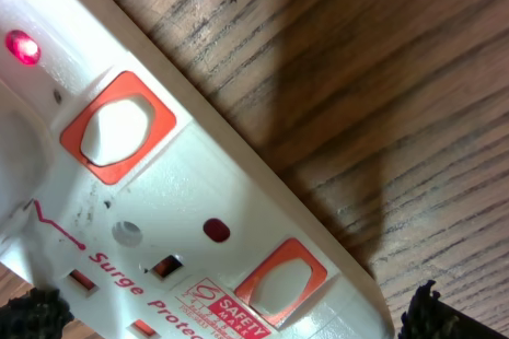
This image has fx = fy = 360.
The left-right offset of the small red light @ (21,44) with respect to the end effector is 1.6 inches left.
